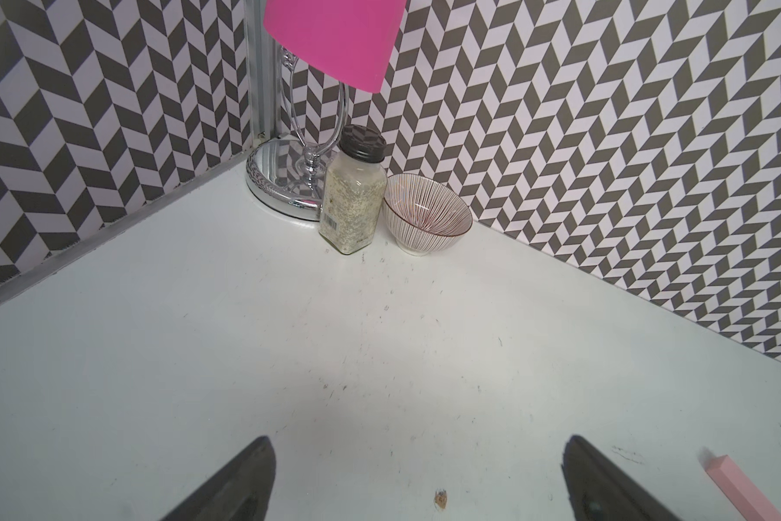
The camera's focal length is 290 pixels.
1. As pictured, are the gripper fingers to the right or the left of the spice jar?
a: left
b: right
b
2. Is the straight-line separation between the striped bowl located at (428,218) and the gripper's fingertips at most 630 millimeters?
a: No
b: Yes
b
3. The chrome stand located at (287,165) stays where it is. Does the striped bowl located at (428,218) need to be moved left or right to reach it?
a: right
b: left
b
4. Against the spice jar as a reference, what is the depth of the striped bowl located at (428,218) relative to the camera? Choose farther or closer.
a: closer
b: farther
b
